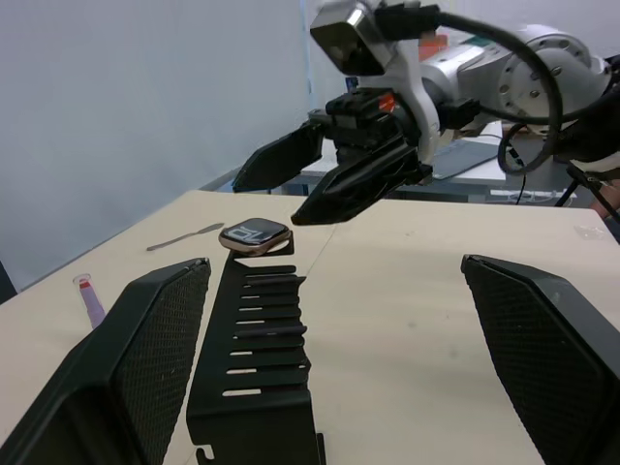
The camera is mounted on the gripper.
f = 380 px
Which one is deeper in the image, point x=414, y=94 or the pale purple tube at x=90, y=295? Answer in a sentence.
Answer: Of the pale purple tube at x=90, y=295 and point x=414, y=94, the more distant from the viewpoint is the pale purple tube at x=90, y=295.
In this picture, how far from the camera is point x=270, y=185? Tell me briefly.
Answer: In this image, the depth of point x=270, y=185 is roughly 263mm.
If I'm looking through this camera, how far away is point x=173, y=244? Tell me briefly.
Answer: The picture puts point x=173, y=244 at a depth of 665mm.
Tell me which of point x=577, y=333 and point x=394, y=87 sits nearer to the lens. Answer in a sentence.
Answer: Of point x=577, y=333 and point x=394, y=87, the lower depth value goes to point x=577, y=333.
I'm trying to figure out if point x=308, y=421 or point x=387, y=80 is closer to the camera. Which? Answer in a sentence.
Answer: Comparing point x=308, y=421 and point x=387, y=80, the smaller distance from the camera belongs to point x=308, y=421.
